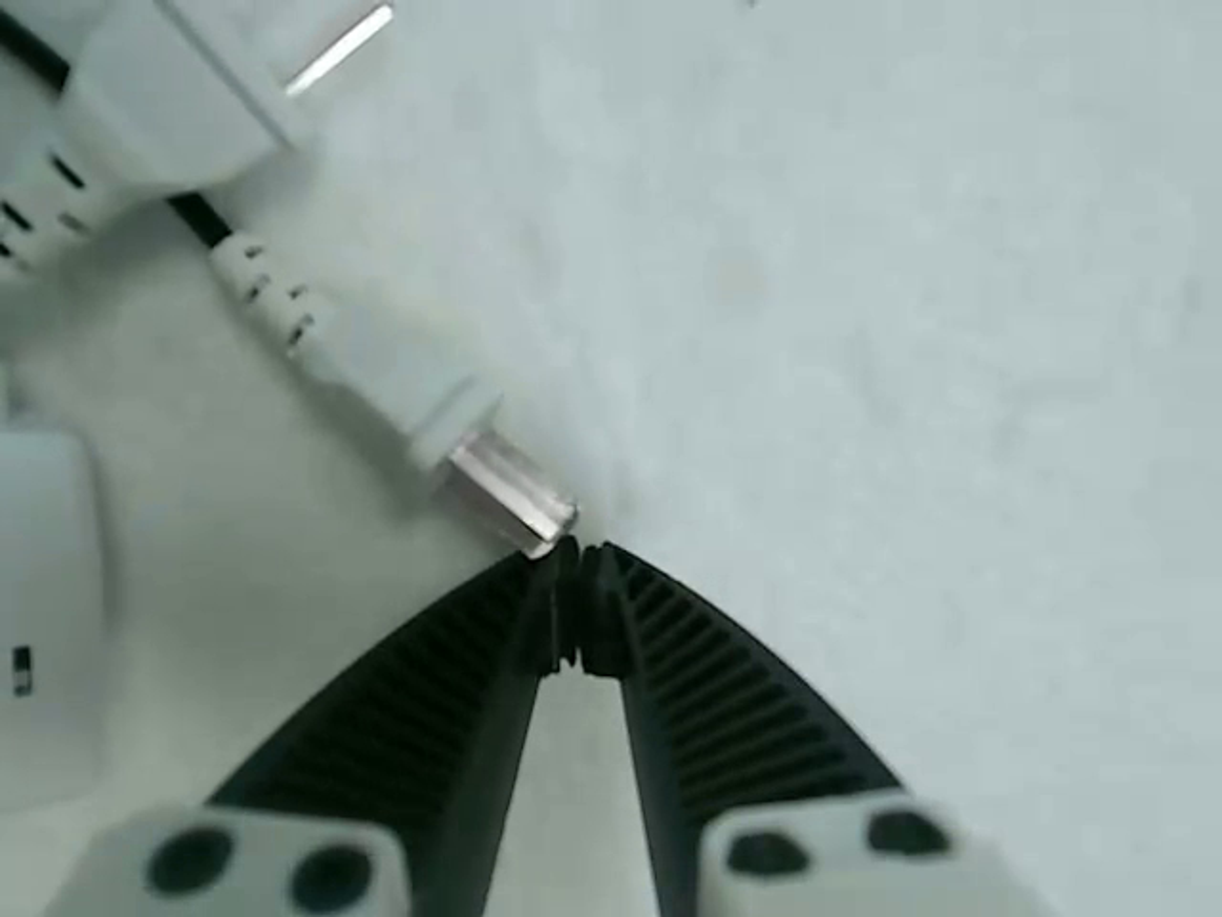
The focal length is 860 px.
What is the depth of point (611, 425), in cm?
12.3
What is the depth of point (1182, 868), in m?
0.149
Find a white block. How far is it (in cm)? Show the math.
Pixel: (39, 631)
Opposite edges: (53, 430), (53, 801)
Size in the image = 801 - 430 = 371 px
Real size: about 5.0 cm
Depth = focal length * real size / size in the image = 860 * 5.0 / 371 = 11.6 cm
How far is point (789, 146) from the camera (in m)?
0.113
